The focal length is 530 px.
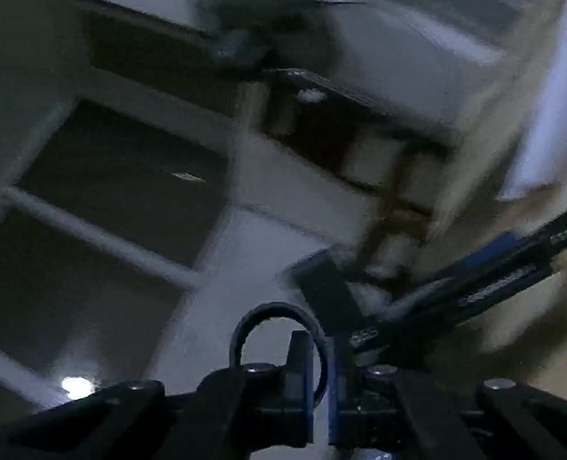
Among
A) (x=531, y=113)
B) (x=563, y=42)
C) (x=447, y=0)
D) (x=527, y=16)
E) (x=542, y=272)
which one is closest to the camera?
(x=542, y=272)

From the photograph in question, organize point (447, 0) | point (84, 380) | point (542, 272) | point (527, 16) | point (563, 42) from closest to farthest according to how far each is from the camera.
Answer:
point (542, 272) → point (563, 42) → point (527, 16) → point (447, 0) → point (84, 380)

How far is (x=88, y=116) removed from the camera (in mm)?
3081

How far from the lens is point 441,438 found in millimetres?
69

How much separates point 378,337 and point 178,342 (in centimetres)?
237.5

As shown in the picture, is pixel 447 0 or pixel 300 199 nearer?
pixel 447 0

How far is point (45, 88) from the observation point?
293.0 cm

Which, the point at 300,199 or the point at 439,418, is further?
the point at 300,199

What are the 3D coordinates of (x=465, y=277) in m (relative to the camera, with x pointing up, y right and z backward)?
(-0.024, 0.092, -0.262)

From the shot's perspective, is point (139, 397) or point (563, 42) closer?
point (139, 397)

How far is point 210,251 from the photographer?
9.034 ft

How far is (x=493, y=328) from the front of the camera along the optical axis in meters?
0.367

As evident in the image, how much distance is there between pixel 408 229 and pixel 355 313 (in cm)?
123.0

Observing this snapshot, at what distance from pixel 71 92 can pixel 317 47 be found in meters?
2.251

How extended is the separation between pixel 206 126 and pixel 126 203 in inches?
24.88

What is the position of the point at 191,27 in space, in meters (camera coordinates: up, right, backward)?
(0.633, -0.295, -1.592)

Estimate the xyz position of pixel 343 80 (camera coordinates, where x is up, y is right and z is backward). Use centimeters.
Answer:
(44.0, 17.4, -153.7)

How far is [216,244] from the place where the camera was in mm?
2779

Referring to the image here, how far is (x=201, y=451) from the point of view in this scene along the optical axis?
6.8cm

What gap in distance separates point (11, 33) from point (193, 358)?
1.952 meters

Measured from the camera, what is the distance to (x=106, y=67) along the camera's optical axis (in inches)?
118.33

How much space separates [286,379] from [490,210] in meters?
0.445

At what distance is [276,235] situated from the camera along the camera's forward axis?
281.5 cm
